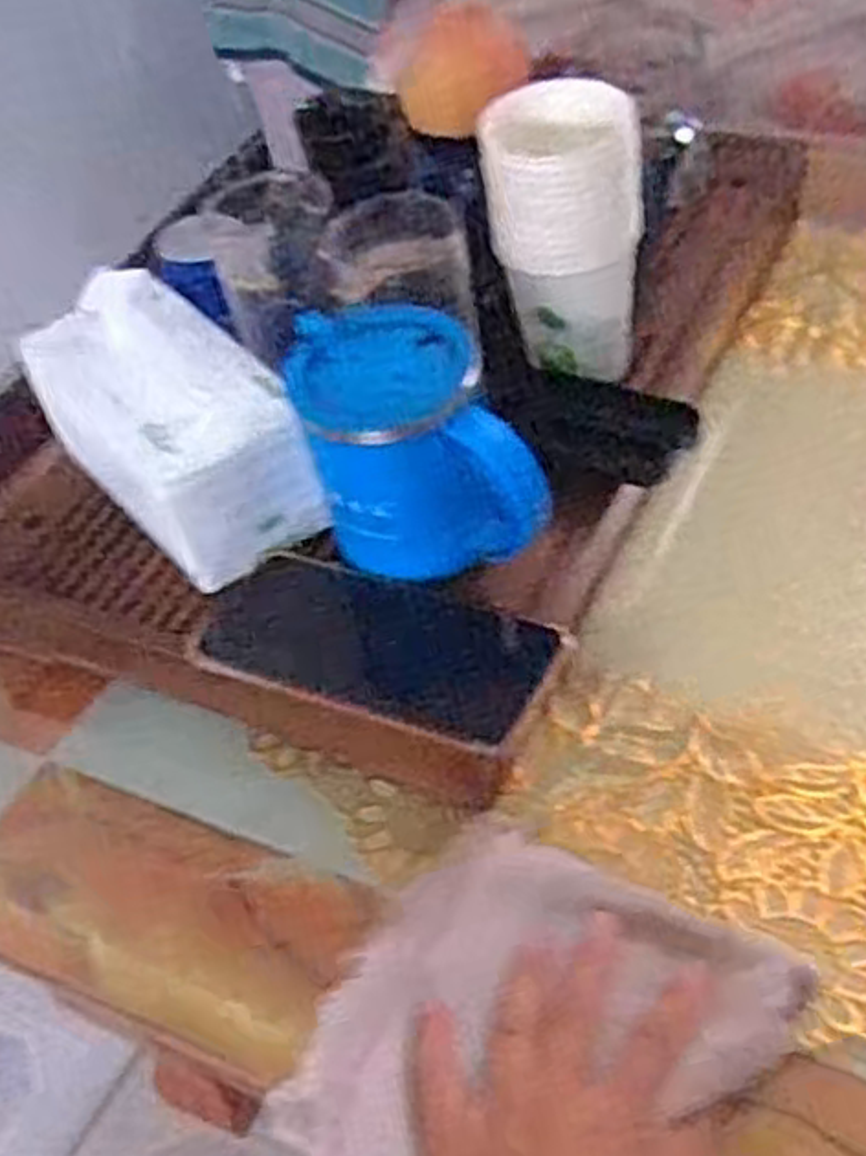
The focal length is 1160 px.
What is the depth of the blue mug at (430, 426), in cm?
53.9
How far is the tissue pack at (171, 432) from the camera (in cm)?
58.3
